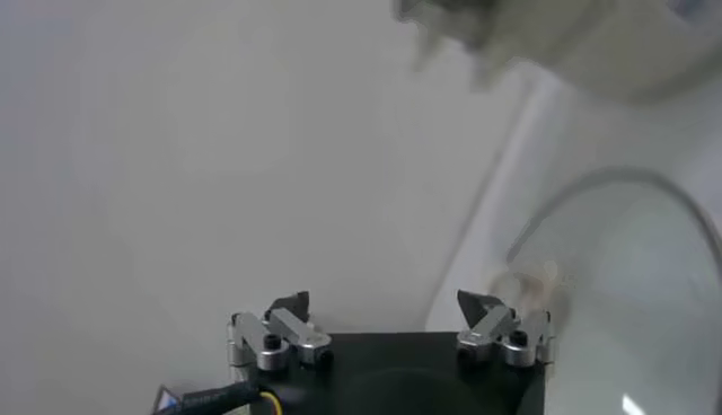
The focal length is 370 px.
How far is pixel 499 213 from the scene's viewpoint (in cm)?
54.3

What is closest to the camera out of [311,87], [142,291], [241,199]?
[311,87]

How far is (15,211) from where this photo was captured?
71.2 cm

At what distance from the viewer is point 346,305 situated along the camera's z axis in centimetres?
71.6

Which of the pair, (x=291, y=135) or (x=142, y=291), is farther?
(x=142, y=291)

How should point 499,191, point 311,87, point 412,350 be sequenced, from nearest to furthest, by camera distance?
1. point 412,350
2. point 499,191
3. point 311,87

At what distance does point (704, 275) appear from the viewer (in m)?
0.201

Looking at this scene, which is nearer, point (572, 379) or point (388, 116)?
point (572, 379)

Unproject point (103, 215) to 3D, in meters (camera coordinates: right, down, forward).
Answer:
(-0.508, 0.009, 0.713)

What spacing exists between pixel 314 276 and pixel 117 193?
40.7 centimetres

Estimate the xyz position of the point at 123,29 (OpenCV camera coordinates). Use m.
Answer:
(-0.414, -0.311, 0.630)

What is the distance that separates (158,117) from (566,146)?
658 millimetres

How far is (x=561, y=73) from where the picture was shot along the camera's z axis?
30.7 cm

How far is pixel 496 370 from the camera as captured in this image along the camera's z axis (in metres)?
0.147

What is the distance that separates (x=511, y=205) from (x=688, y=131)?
0.861 ft

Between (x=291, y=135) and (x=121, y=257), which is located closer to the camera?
(x=291, y=135)

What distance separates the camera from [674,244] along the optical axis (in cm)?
22.6

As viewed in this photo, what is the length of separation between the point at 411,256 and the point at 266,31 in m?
0.468

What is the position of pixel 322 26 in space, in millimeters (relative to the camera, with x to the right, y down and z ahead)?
(-71, -309, 619)

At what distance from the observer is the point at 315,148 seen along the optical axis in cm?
66.2

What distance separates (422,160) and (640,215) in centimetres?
41.3

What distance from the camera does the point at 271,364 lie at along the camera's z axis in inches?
5.77

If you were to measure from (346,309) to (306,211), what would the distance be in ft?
0.675
